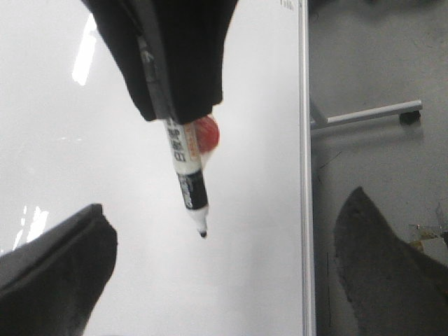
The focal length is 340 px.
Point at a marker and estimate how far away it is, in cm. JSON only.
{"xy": [183, 138], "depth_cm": 17.1}
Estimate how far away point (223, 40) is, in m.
0.155
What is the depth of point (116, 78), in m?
0.384
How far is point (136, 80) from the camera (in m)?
0.156
